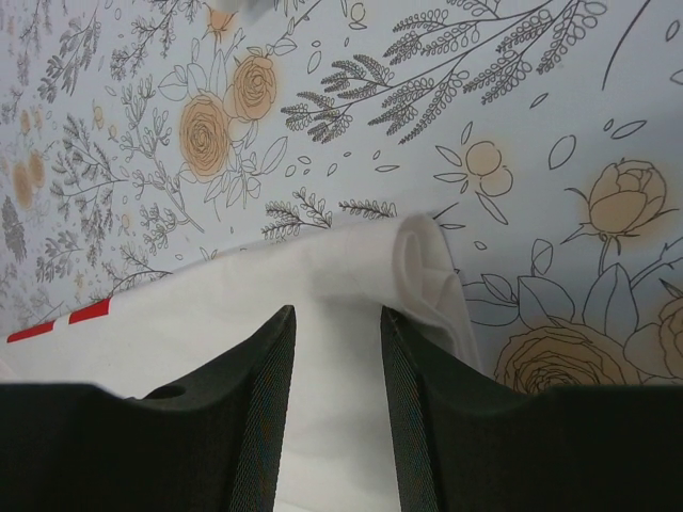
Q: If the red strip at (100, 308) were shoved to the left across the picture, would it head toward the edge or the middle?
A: The edge
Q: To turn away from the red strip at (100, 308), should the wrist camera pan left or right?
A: Right
